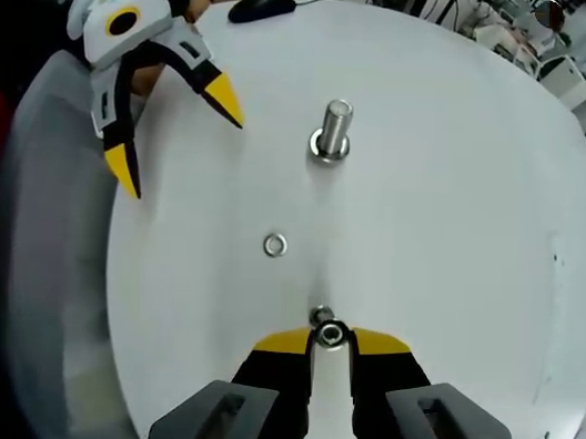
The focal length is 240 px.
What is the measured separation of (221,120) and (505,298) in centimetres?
37.2

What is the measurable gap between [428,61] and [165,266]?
1.405 ft

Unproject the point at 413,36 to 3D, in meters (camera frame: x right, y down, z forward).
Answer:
(0.191, -0.320, 0.270)

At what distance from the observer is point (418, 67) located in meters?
0.247

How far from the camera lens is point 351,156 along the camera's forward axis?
0.210m

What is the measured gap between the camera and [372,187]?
7.99 inches

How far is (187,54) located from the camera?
0.148 m

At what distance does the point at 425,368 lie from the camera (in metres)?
0.163

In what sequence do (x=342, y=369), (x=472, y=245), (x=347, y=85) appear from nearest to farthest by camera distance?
(x=342, y=369) → (x=472, y=245) → (x=347, y=85)

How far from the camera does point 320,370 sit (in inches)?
6.57

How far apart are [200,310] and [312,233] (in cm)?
11.8

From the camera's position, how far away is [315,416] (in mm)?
155

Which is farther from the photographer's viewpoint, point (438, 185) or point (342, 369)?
point (438, 185)

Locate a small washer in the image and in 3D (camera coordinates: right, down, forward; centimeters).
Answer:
(329, 333), at (1.9, 6.5, 12.1)

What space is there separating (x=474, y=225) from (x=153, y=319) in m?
0.334

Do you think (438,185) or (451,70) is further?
(451,70)

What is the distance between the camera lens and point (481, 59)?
0.271 meters

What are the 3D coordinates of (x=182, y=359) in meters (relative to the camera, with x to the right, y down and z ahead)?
(-0.105, 0.124, 0.169)
